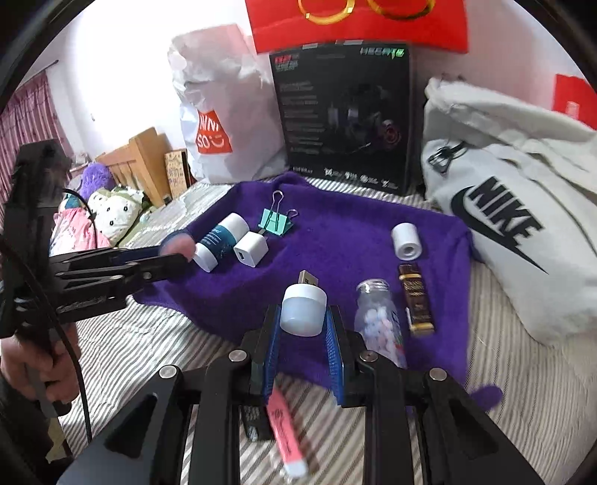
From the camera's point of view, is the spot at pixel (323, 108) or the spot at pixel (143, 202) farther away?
the spot at pixel (143, 202)
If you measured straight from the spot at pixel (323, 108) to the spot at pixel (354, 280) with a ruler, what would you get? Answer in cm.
25.1 cm
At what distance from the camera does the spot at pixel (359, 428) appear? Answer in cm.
13.4 cm
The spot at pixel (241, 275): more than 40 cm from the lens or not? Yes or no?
no
